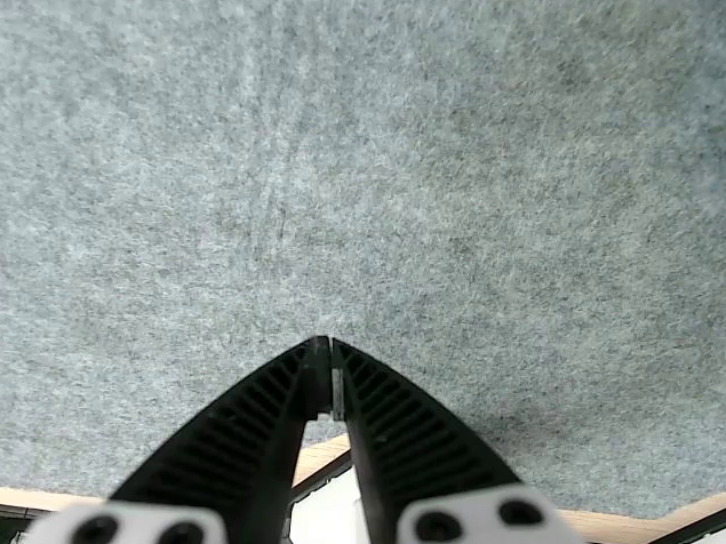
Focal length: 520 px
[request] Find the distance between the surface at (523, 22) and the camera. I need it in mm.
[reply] 164
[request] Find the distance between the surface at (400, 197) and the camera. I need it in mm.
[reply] 194
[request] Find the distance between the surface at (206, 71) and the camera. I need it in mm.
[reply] 167
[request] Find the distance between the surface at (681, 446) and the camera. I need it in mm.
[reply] 275
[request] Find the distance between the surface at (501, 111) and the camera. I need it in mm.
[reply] 178
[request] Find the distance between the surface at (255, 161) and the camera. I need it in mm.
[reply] 184
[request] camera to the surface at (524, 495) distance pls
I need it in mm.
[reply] 78
